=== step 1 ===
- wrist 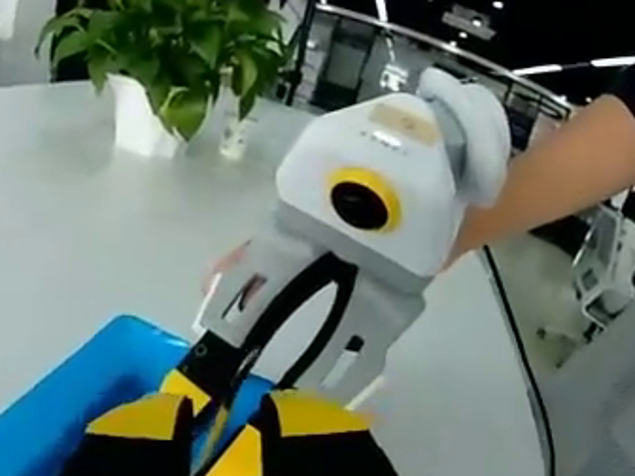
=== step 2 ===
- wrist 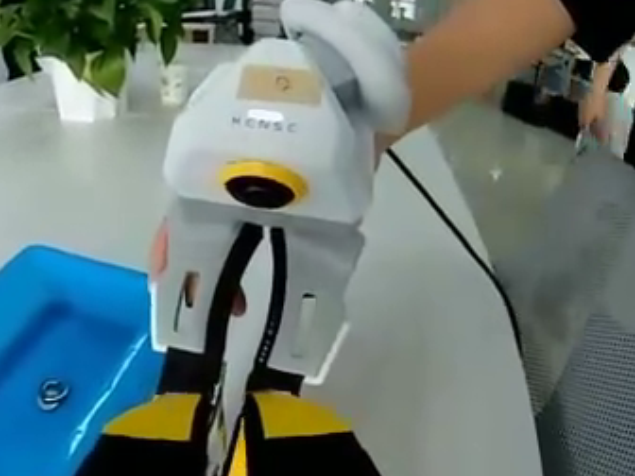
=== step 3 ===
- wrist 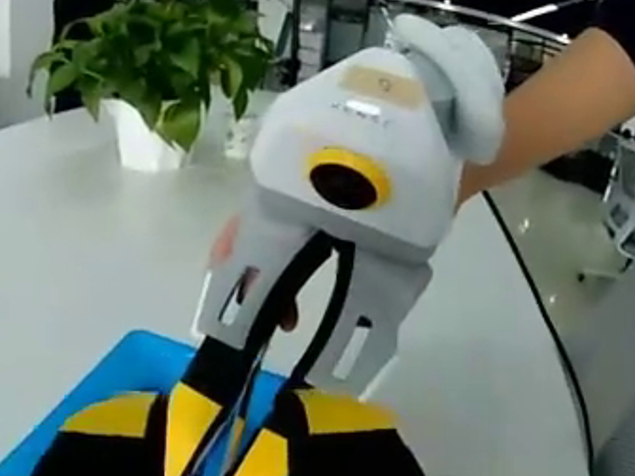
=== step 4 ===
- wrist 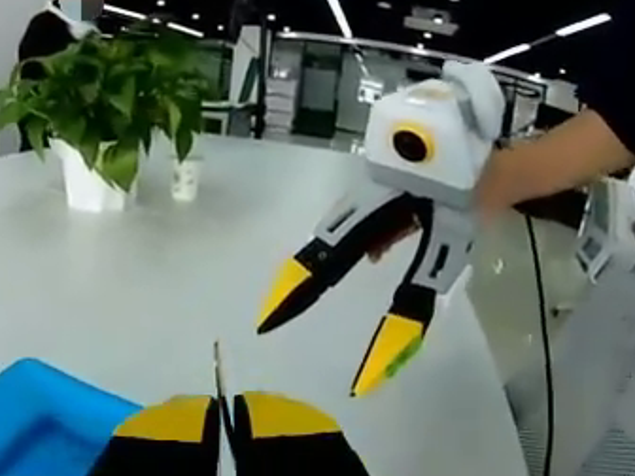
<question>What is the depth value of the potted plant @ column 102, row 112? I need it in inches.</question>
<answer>Approximately 19.3 inches.</answer>
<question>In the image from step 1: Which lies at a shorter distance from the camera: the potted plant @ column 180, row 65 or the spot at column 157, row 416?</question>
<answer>Closer: the spot at column 157, row 416</answer>
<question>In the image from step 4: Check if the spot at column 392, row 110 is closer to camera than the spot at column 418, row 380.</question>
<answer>Yes.</answer>
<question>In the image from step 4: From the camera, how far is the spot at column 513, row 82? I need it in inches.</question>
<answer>Maybe 203.2 inches.</answer>
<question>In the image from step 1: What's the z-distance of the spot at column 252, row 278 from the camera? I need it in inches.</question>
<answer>About 6.7 inches from the camera.</answer>
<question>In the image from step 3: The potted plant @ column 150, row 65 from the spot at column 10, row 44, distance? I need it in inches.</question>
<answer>approx 103.5 inches</answer>
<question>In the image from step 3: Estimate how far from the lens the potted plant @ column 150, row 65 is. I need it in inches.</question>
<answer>Somewhere near 19.3 inches.</answer>
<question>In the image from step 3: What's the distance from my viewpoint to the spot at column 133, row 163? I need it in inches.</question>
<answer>Roughly 24.8 inches from the viewpoint.</answer>
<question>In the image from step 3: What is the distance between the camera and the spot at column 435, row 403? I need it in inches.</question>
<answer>Its depth is about 11.4 inches.</answer>
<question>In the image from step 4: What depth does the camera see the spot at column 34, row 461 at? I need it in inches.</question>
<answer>Roughly 6.8 inches from the viewpoint.</answer>
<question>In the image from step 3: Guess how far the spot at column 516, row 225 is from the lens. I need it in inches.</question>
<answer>I'd say 117.0 inches.</answer>
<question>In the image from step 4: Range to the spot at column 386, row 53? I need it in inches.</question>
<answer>Roughly 206.1 inches.</answer>
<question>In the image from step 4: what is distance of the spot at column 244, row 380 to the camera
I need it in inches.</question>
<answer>About 12.2 inches from the camera.</answer>
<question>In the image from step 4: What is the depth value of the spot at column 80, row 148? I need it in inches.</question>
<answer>It's roughly 18.9 inches from the lens.</answer>
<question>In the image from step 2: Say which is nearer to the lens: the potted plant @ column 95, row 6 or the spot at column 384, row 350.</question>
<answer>The spot at column 384, row 350 is closer to the camera.</answer>
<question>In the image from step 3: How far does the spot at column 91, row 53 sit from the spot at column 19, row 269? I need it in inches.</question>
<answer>That's roughly 13.2 inches.</answer>
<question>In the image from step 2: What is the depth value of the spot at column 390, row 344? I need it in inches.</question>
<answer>Approximately 10.9 inches.</answer>
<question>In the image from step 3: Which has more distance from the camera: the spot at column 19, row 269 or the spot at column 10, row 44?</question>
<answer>The spot at column 10, row 44, I'd say.</answer>
